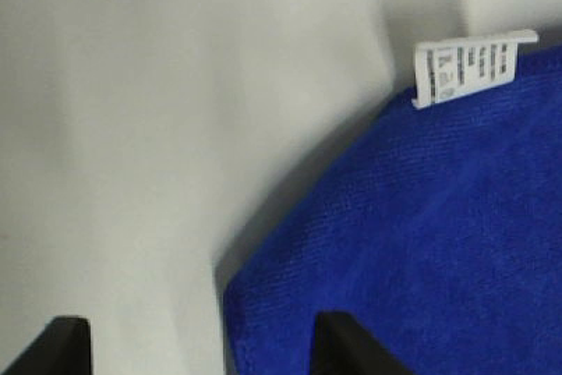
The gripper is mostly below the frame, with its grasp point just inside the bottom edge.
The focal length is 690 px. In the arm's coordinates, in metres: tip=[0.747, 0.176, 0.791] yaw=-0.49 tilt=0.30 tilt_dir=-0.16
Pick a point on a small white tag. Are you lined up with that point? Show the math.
Small white tag: at (456, 67)
Spot straight below the gripper: (126, 242)
Error right in the image ≈ 0.078 m
Error up in the image ≈ 0.046 m
Image right, in the arm's axes = (cos(yaw), sin(yaw)) = (cos(-0.49), sin(-0.49)) = (0.882, -0.471)
Image up, in the arm's axes = (-sin(yaw), cos(yaw)) = (0.471, 0.882)
Move = error right * image right + error up * image up = 0.078 * (0.882, -0.471) + 0.046 * (0.471, 0.882) = (0.090, 0.004) m
New position = tip + move = (0.747, 0.176) + (0.090, 0.004) = (0.837, 0.180) m
Length of the move = sqrt(0.090^2 + 0.004^2) = 0.090 m
Lined up (within 0.02 m)? 0.090 >= 0.02, so no
